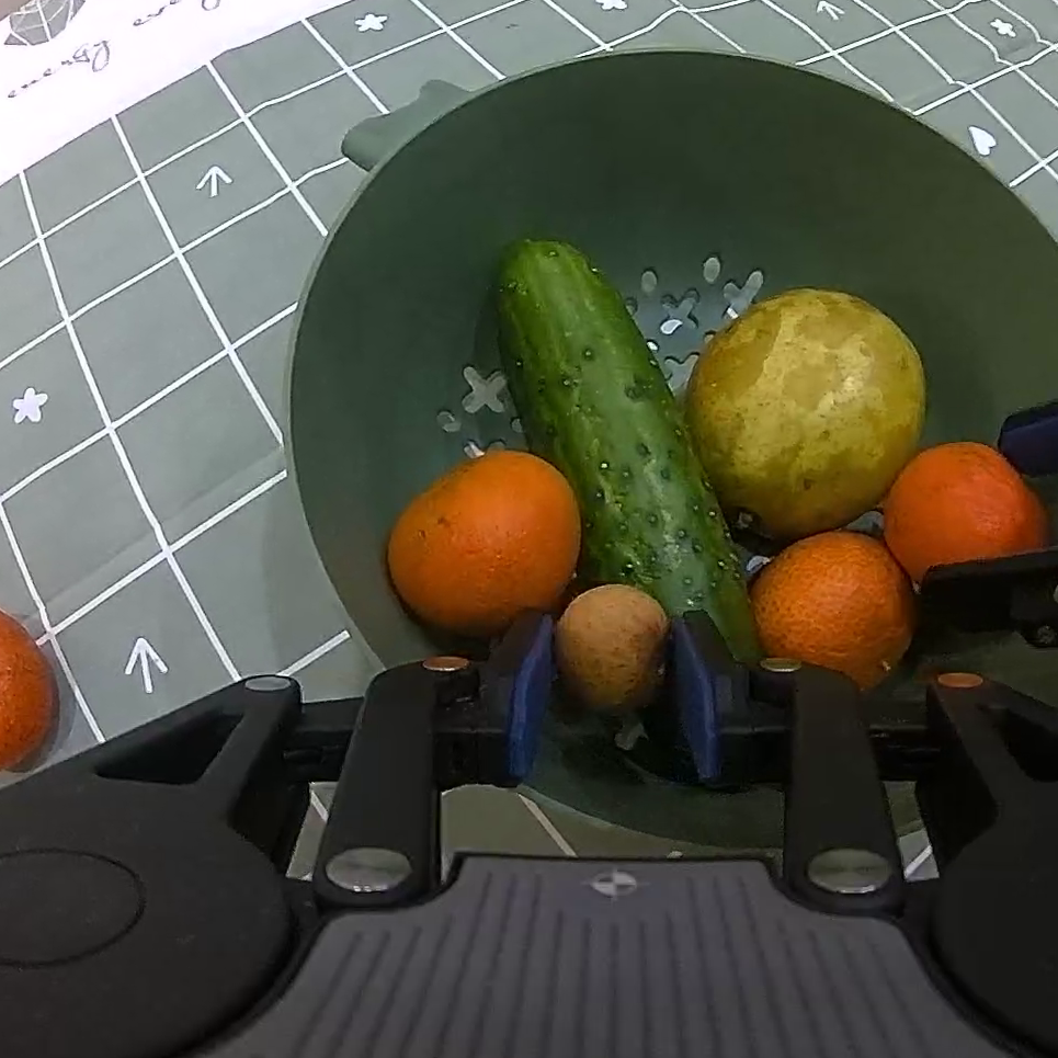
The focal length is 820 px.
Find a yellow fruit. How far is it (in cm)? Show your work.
Position in the image: (806, 400)
Endpoints: (764, 302), (856, 516)
Size in pixels = √((856 - 764)² + (516 - 302)²) = 233 px
True size ≈ 5.9 cm
Distance from the camera = focal length · true size / size in pixels = 820 · 5.9 / 233 = 20.8 cm
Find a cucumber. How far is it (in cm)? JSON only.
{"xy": [599, 410], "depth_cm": 19.2}
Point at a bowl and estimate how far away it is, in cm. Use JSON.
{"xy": [715, 182], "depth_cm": 23.8}
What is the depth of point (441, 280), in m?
0.21
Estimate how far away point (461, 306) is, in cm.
21.9
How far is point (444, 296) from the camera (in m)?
0.21
